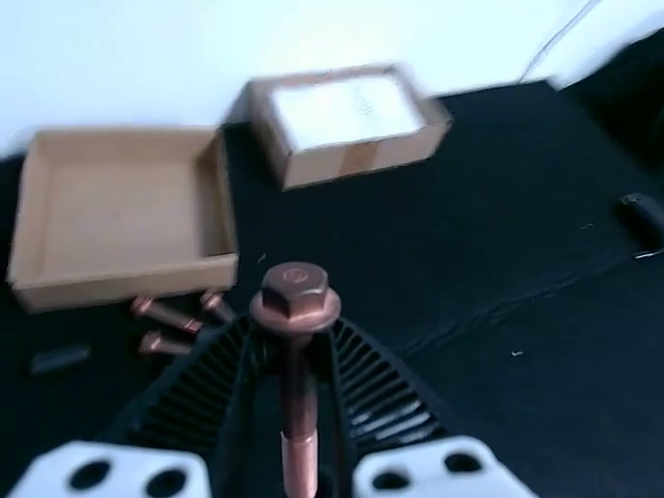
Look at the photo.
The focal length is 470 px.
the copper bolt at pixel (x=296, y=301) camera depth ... 111 mm
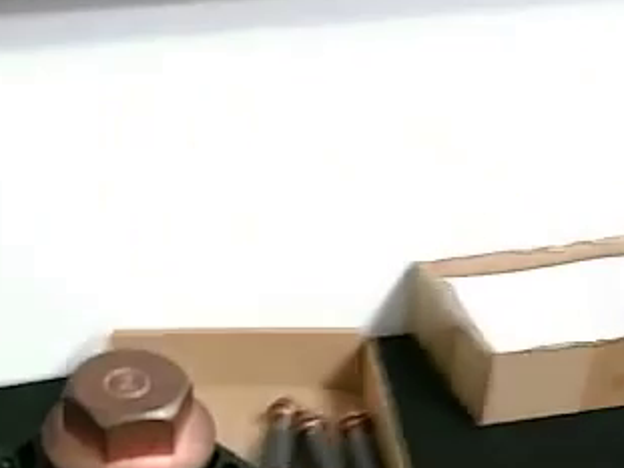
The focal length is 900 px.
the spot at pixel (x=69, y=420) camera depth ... 112 mm
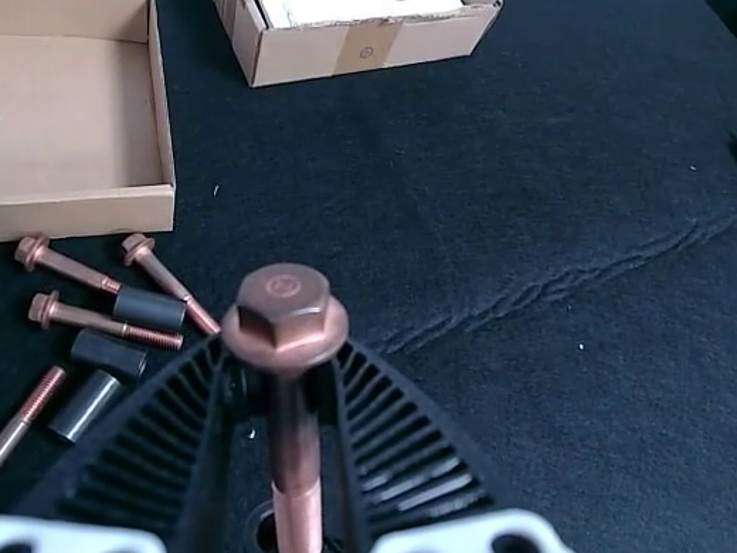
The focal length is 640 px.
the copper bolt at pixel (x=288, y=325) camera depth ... 111 mm
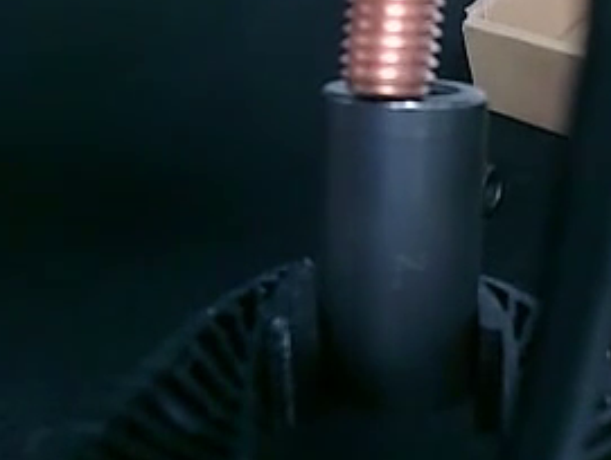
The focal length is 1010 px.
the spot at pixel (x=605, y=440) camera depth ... 95 mm
